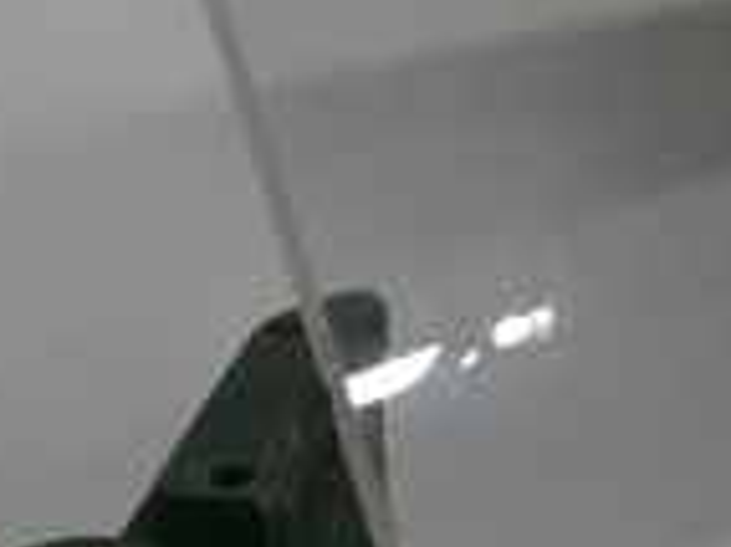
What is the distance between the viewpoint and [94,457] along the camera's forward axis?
15.0cm

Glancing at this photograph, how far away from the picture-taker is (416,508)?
5.62 inches

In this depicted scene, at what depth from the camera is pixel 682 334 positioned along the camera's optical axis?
17.5 cm

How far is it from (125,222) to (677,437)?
91 mm

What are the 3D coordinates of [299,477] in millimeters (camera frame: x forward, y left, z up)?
(75, 4, -14)

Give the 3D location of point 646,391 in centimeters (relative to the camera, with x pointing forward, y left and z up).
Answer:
(16.8, -4.4, -1.8)

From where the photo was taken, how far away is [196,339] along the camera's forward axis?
0.540 ft

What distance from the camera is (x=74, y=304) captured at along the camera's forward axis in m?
0.164

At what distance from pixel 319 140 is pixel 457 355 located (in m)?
0.040

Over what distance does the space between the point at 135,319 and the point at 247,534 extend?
98mm

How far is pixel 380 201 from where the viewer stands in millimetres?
169

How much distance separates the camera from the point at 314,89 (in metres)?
0.177

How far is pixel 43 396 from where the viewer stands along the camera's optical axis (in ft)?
0.507

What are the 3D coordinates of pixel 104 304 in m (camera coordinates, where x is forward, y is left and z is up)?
(0.165, 0.037, -0.005)

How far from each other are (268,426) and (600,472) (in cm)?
9.1

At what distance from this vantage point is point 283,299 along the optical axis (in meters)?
0.172
